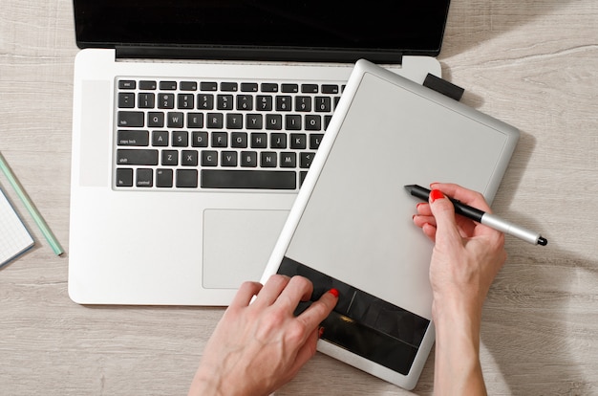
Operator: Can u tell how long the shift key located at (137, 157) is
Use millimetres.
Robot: 39
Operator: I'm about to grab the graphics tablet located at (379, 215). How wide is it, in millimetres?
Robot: 182
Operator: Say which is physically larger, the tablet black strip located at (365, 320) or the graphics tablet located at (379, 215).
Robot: graphics tablet
